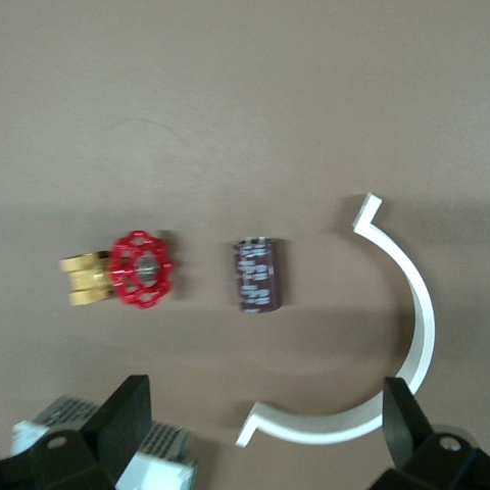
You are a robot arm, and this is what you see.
Query: Sighting down the gripper, is the capacitor seen at (257, 273) within 2 centimeters of that line?
a: Yes
b: No
Result: b
Query: How far must the arm move sideways so the gripper is aligned with the red valve wheel?
a: 9 centimeters right
b: 9 centimeters left
Result: b
Query: how do i move the hand so it points straight at the white curved clip, left/right and up/down
a: 5 centimeters left; 7 centimeters up
b: 5 centimeters left; 7 centimeters down
c: 5 centimeters right; 7 centimeters down
d: 5 centimeters right; 7 centimeters up
Result: c
Query: Ignoring left-right and up-down, how far ahead of the fingers along the gripper's axis is the red valve wheel?
a: 31 centimeters
b: 17 centimeters
c: 9 centimeters
Result: c
